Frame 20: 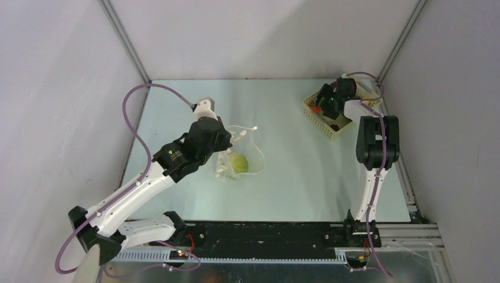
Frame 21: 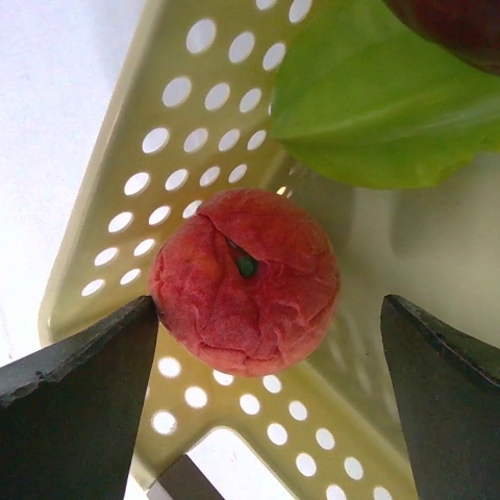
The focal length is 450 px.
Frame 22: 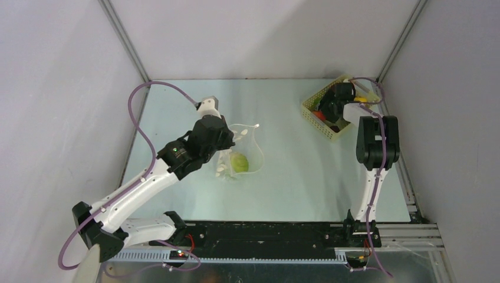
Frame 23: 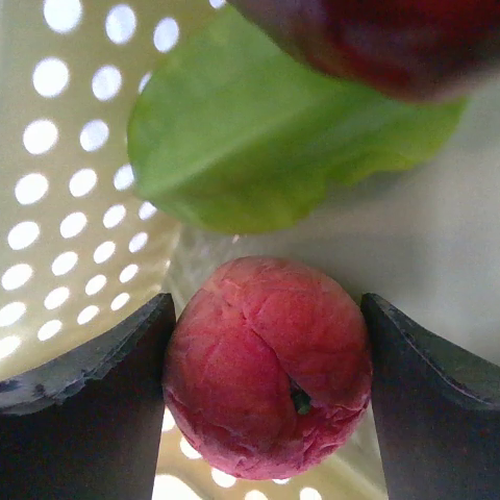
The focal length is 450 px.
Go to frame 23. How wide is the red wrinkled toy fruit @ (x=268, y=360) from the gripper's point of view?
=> roughly 5.7 cm
